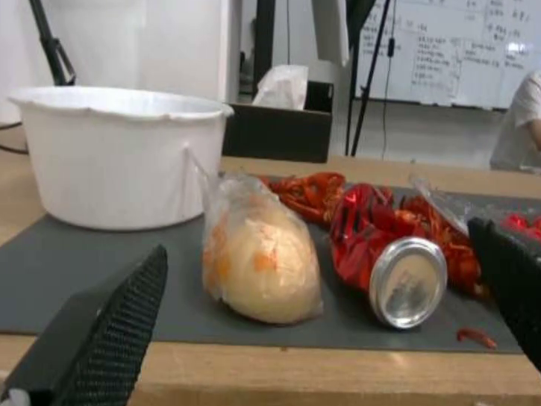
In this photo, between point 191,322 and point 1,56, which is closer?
point 191,322

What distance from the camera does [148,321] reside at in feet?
0.353

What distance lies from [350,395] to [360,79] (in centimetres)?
255.4

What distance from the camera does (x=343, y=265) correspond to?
0.280 metres

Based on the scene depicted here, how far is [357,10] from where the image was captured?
4.360 feet

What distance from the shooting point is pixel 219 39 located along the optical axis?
74.1 centimetres

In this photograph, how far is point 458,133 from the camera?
2.785 m

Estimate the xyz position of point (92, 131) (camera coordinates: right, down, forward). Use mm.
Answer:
(-151, -45, 314)

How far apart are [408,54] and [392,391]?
8.591 feet

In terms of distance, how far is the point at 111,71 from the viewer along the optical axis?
76.6 centimetres

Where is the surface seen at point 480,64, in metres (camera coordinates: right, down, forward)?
(1.500, -0.740, 2.523)

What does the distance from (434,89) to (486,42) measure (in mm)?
420

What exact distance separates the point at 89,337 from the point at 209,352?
141 mm

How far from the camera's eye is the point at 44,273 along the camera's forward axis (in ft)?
0.905

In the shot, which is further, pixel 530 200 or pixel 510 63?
pixel 510 63

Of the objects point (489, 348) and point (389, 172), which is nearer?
point (489, 348)

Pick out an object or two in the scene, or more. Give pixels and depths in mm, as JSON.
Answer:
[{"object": "can", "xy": [389, 269], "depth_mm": 225}, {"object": "bun", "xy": [263, 261], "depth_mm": 226}]

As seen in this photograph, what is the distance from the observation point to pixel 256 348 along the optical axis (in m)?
0.218
